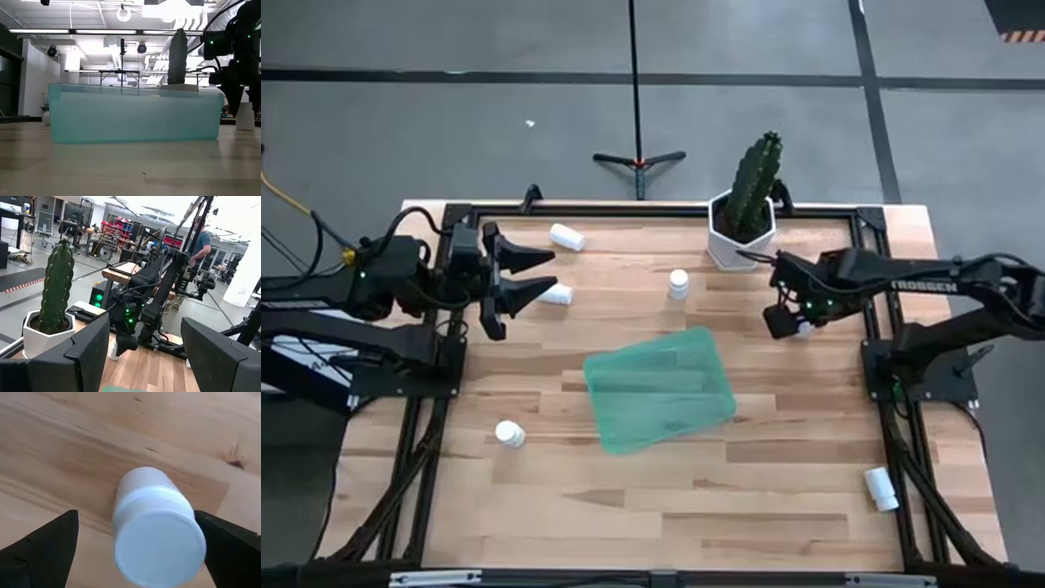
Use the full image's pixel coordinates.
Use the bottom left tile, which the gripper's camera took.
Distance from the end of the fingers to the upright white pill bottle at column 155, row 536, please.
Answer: Roughly 1.5 in
